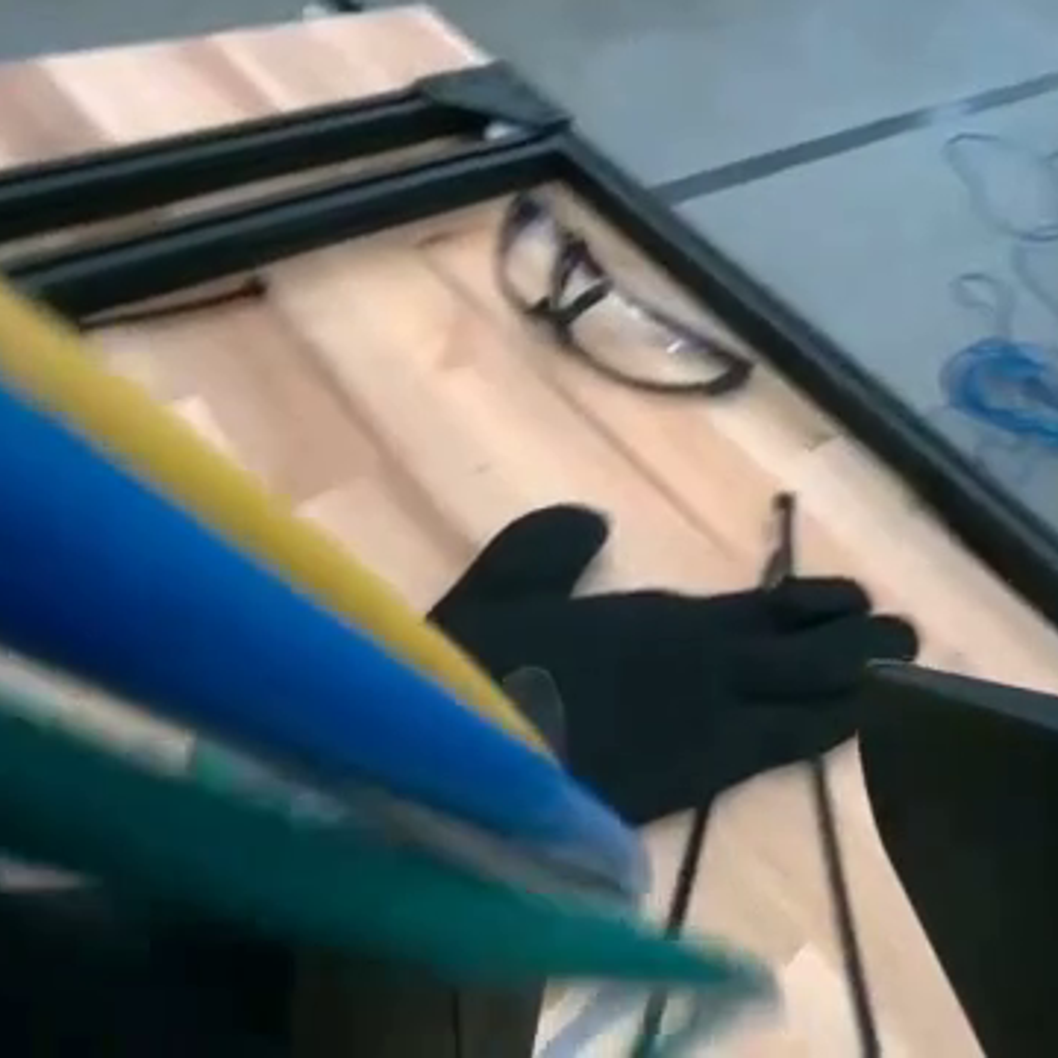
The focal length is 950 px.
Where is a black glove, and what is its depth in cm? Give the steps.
Position in the image: (709, 680)
Edges: (522, 517), (806, 754)
Size in the image = √((806 − 522)² + (754 − 517)²) = 370 px
Real size ≈ 13.0 cm
Depth = focal length × real size ÷ size in the image = 950 × 13.0 ÷ 370 = 33.4 cm
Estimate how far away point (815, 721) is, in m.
0.317
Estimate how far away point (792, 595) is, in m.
0.340
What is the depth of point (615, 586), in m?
0.351
